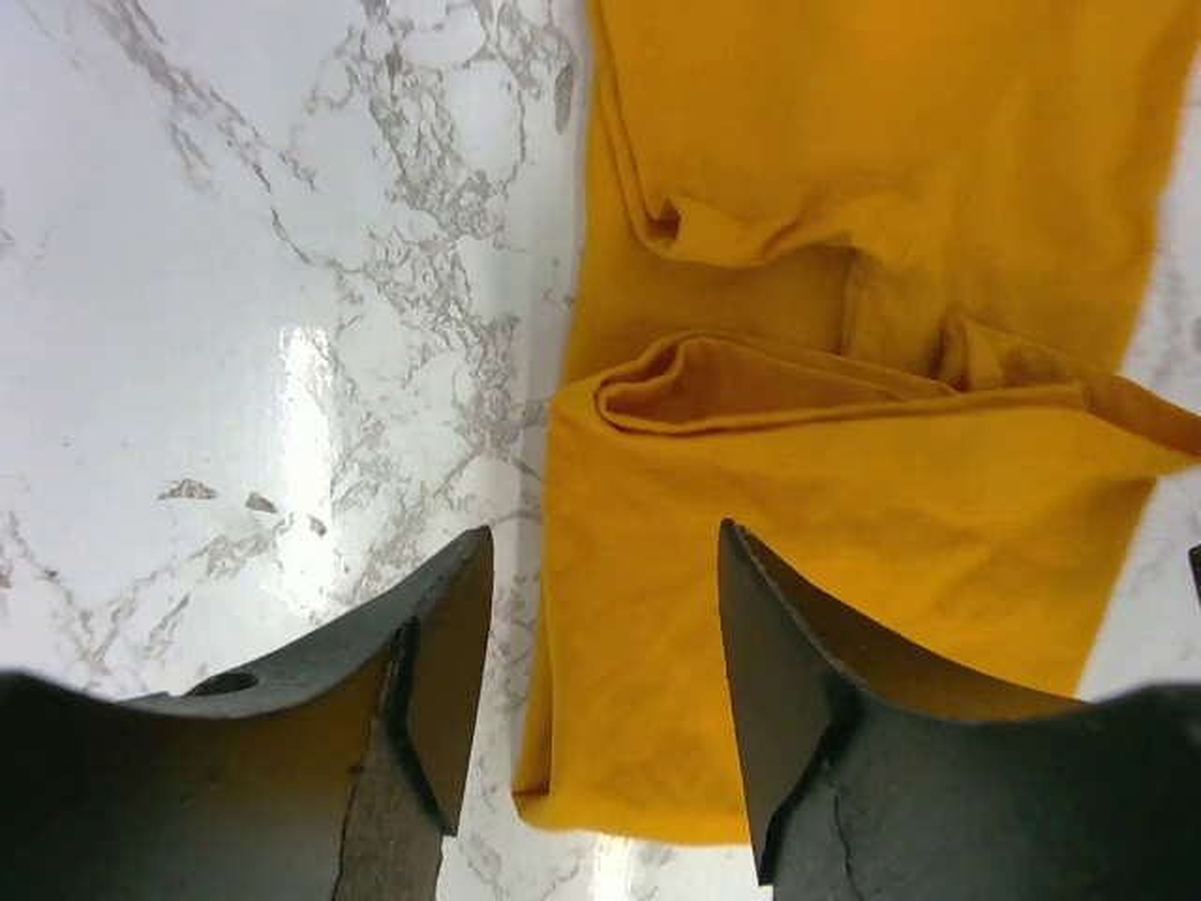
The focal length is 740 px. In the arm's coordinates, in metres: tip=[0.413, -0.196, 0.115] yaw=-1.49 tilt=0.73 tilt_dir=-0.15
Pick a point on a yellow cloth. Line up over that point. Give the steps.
Yellow cloth: pixel (852, 196)
Spot straight below the gripper: (552, 469)
Gap right in the image ≈ 0.090 m
Gap up in the image ≈ 0.082 m
Image right, in the arm's axes = (cos(yaw), sin(yaw)) = (cos(-1.49), sin(-1.49)) = (0.081, -0.997)
Image up, in the arm's axes = (-sin(yaw), cos(yaw)) = (0.997, 0.081)
Move = gap right · image right + gap up · image up = 0.090 · (0.081, -0.997) + 0.082 · (0.997, 0.081) = (0.089, -0.083) m
Target = tip + move = (0.413, -0.196) + (0.089, -0.083) = (0.502, -0.279) m
Length of the move = √(0.089² + (-0.083)²) = 0.122 m
Lined up before the move (within 0.02 m)? 0.122 ≥ 0.02, so no
